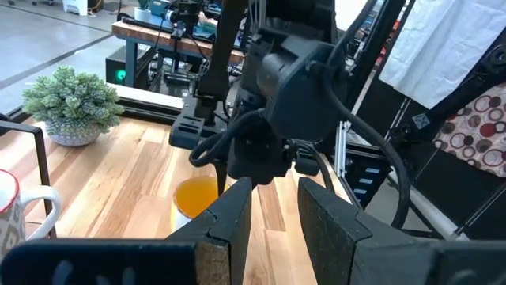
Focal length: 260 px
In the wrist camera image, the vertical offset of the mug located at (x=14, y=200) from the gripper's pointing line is 6.1 cm down.
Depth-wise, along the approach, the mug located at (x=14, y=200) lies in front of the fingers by 8.6 cm.
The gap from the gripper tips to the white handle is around 24.3 cm.
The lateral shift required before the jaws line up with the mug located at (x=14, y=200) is 21.1 cm left.
